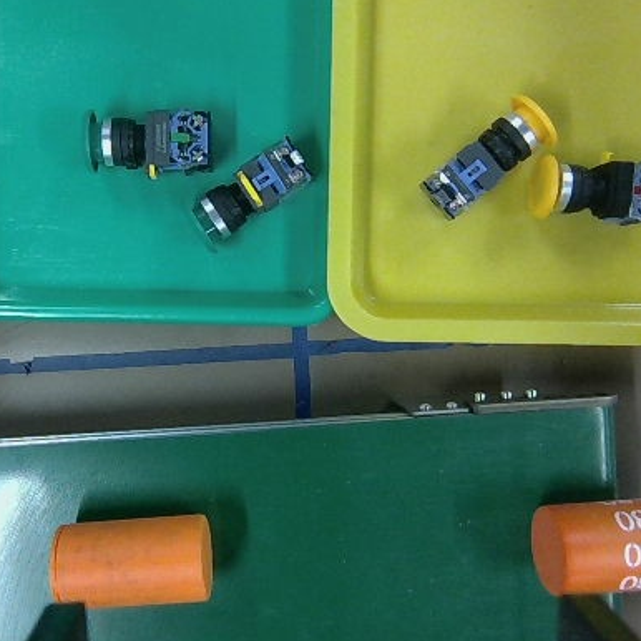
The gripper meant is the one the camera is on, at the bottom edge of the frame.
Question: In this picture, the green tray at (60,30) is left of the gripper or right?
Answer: left

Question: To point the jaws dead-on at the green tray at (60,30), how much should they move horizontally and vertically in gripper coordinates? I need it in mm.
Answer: left: 140mm; up: 215mm

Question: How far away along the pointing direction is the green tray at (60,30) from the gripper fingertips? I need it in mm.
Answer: 357mm

